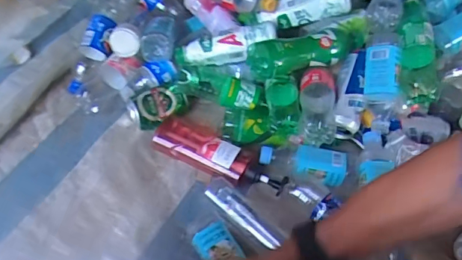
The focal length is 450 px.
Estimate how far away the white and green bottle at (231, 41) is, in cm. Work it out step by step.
Edges: (175, 62), (276, 33)
Real span: about 20.4 cm
Span in pixels = sqrt((276 - 175)^2 + (62 - 33)^2) = 105 px
Distance from the camera = focal length * real span / span in pixels = 450 * 20.4 / 105 = 87.4 cm
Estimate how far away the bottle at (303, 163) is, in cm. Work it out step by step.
Edges: (259, 153), (348, 172)
Real span: about 16.2 cm
Span in pixels = sqrt((348 - 259)^2 + (172 - 153)^2) = 91 px
Distance from the camera = focal length * real span / span in pixels = 450 * 16.2 / 91 = 80.1 cm
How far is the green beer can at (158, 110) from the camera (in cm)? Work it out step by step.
Edges: (139, 127), (186, 95)
Real span: about 11.1 cm
Span in pixels = sqrt((186 - 139)^2 + (127 - 95)^2) = 57 px
Distance from the camera = focal length * real span / span in pixels = 450 * 11.1 / 57 = 87.6 cm
